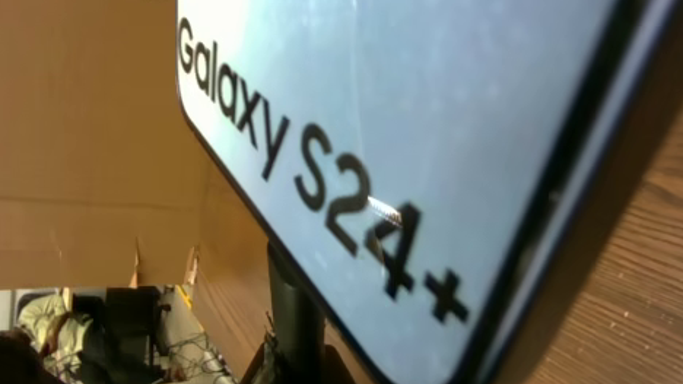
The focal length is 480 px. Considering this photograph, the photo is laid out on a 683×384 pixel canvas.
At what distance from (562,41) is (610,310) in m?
0.32

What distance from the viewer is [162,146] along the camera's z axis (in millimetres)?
808

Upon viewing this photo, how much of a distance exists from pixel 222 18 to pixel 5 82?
0.78 metres

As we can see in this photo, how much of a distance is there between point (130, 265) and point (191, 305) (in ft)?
0.46

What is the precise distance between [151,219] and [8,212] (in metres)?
0.22

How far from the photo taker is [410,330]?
4.1 centimetres

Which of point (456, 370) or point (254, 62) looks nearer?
point (456, 370)

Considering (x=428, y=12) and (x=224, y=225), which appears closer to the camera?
(x=428, y=12)

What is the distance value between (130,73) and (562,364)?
0.72 metres

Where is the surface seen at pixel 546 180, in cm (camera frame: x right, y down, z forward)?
(1.3, -0.1, 3.1)

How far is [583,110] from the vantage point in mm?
29

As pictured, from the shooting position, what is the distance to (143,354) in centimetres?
359.0

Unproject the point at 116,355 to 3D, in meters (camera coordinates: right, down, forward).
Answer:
(-1.717, 1.244, 3.483)

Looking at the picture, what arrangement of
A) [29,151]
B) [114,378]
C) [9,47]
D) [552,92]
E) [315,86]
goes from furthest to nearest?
[114,378]
[29,151]
[9,47]
[315,86]
[552,92]

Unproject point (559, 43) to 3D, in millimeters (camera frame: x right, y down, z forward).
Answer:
(13, -9, 29)

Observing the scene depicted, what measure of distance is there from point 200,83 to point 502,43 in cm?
6.2

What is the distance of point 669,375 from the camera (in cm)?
26.9

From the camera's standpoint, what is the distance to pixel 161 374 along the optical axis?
356.0 centimetres

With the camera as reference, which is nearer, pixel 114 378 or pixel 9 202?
pixel 9 202

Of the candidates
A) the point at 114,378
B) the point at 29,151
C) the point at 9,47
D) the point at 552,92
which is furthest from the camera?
the point at 114,378

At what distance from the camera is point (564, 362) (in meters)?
0.31

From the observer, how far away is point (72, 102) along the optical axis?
0.72 meters

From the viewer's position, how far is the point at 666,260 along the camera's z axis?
274mm
